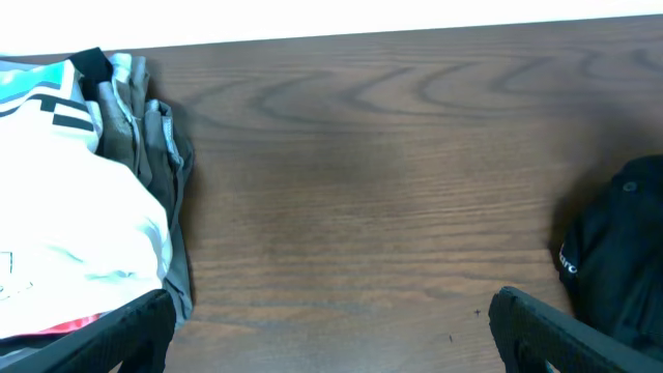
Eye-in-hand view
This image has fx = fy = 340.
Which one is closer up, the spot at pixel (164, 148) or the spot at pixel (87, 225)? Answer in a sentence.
Between the spot at pixel (87, 225) and the spot at pixel (164, 148), the nearer to the camera turns out to be the spot at pixel (87, 225).
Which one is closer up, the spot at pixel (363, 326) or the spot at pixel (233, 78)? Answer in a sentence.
Between the spot at pixel (233, 78) and the spot at pixel (363, 326), the nearer to the camera turns out to be the spot at pixel (363, 326).
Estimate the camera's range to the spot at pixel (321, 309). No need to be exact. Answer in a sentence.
Seen from the camera, the spot at pixel (321, 309) lies at a depth of 326 mm.
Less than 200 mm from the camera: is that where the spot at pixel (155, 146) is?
no
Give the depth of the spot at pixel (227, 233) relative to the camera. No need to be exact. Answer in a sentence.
The camera is separated from the spot at pixel (227, 233) by 347 mm.
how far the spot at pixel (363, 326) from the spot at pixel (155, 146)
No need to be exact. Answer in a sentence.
Measured point to point, the spot at pixel (363, 326) and the spot at pixel (155, 146) are 262 mm apart.
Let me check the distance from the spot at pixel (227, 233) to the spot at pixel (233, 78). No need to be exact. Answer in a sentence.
Taking depth into account, the spot at pixel (227, 233) and the spot at pixel (233, 78) are 198 mm apart.
